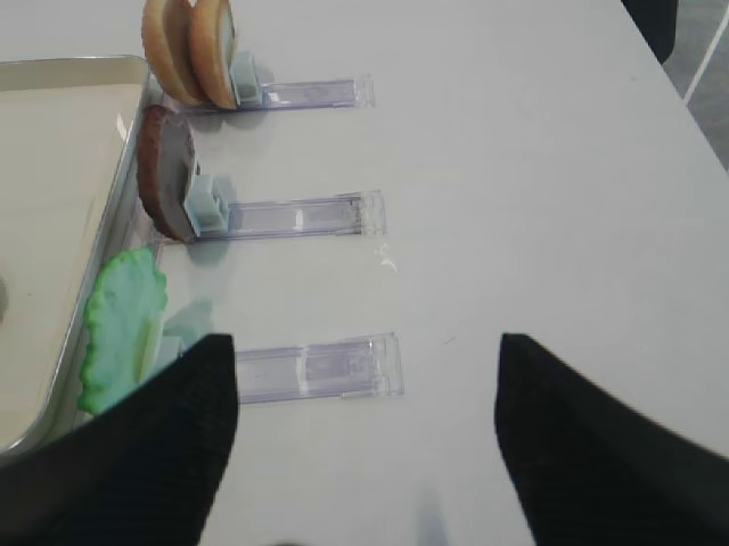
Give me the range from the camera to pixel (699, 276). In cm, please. ~38.2 centimeters.
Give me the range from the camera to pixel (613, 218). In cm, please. ~41.5 centimeters.
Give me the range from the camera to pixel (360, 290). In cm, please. ~38.2 centimeters.
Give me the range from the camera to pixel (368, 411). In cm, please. ~33.1 centimeters.
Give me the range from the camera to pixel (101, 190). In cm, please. ~44.4 centimeters.
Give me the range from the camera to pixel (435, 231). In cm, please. ~41.3 centimeters.
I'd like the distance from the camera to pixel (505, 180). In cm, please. ~44.2 centimeters.
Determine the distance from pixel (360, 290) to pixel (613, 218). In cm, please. ~19.7 centimeters.
